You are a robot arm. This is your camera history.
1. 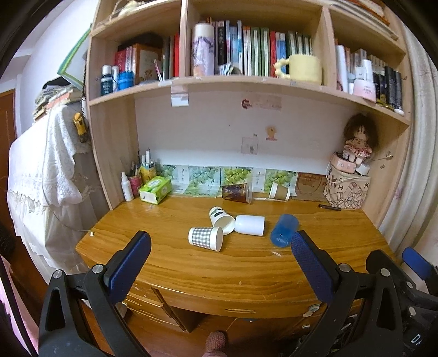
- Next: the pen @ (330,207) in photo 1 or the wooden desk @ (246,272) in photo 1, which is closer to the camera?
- the wooden desk
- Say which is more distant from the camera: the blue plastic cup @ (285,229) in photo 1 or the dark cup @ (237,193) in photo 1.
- the dark cup
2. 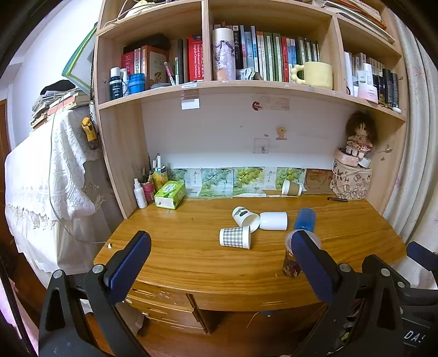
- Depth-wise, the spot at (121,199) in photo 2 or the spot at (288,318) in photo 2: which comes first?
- the spot at (121,199) in photo 2
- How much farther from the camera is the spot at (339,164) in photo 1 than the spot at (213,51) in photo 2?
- 20.4cm
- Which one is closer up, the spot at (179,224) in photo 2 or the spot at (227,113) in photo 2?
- the spot at (179,224) in photo 2
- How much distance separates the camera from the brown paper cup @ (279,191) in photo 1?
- 65.6cm
